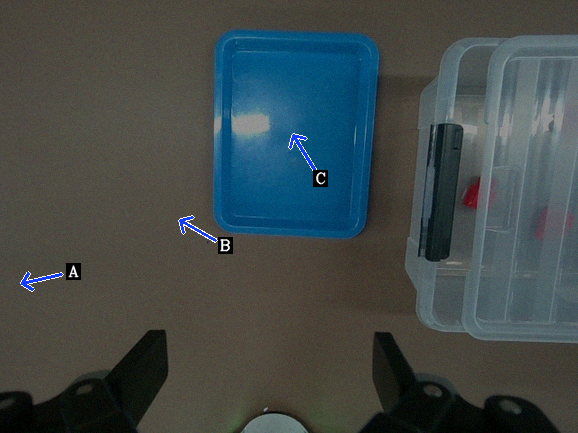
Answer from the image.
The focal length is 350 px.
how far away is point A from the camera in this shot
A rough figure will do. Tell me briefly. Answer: Maybe 0.67 m.
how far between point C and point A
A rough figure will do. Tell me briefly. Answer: They're about 0.60 m apart.
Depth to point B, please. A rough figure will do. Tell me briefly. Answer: 0.64 m or so.
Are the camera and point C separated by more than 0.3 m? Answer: yes
